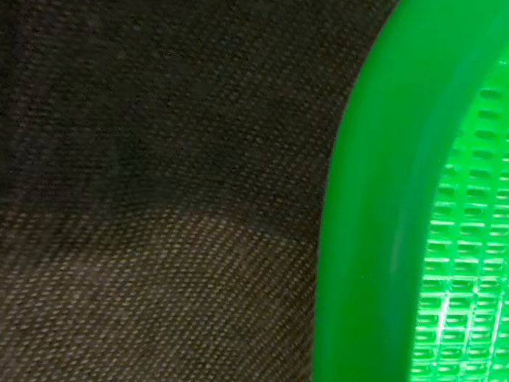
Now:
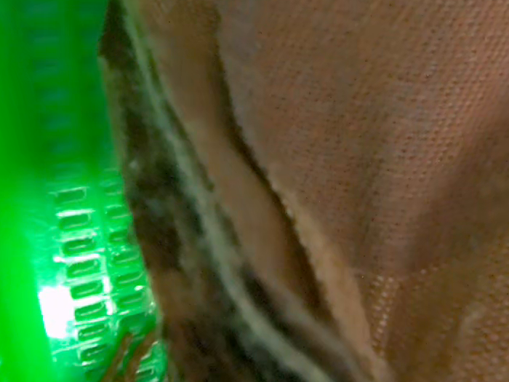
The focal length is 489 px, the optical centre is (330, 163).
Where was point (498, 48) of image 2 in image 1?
out of view
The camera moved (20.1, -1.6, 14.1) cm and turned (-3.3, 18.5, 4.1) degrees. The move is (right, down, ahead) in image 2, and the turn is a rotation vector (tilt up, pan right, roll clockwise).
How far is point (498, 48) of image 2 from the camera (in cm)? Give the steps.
In image 1: out of view, so can't triangulate
Depth by eye: about 8.7 cm
